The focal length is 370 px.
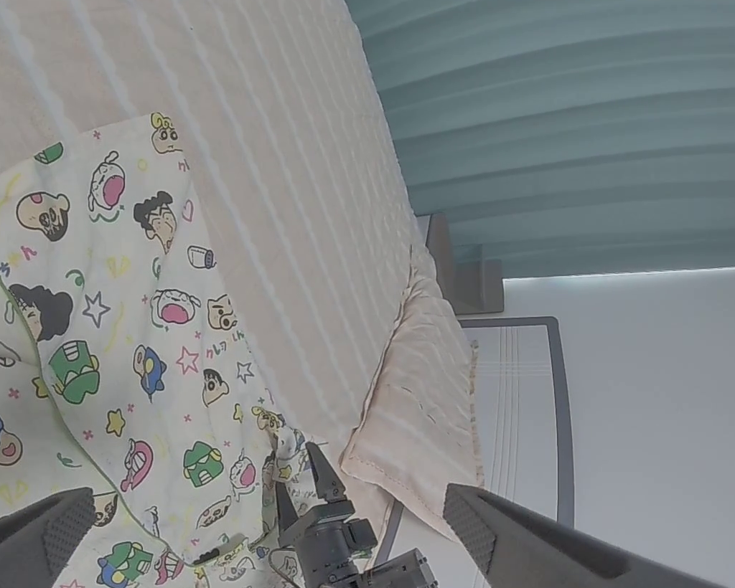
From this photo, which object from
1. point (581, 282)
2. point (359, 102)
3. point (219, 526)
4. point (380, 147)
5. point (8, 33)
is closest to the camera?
point (8, 33)

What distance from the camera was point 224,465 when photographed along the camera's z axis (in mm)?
359

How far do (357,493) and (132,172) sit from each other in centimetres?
70.4

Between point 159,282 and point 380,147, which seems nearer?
point 159,282

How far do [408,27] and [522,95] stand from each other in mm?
465

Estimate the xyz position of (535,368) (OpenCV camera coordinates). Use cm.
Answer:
(56.6, 23.9, 121.8)

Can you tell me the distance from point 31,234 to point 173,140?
0.600ft

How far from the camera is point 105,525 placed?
21.9 centimetres

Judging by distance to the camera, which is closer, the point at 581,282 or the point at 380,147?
the point at 380,147

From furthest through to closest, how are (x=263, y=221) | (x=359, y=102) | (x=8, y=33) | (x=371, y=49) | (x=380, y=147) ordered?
(x=371, y=49), (x=380, y=147), (x=359, y=102), (x=263, y=221), (x=8, y=33)

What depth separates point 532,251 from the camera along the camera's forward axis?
1.671m

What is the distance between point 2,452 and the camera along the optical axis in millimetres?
157

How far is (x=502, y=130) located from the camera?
53.21 inches

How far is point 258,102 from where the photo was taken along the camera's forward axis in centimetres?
48.7

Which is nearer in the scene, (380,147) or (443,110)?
(380,147)

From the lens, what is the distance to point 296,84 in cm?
60.0

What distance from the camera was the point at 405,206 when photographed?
47.36 inches

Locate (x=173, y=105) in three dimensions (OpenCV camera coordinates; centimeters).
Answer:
(-19.6, -20.8, 33.6)

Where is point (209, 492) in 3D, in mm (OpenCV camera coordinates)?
(-157, 211, 335)

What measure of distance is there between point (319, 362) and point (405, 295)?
1.649 ft

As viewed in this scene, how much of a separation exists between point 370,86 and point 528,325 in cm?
99.0

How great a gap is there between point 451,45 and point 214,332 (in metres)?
1.326

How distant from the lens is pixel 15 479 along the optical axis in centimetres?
16.0
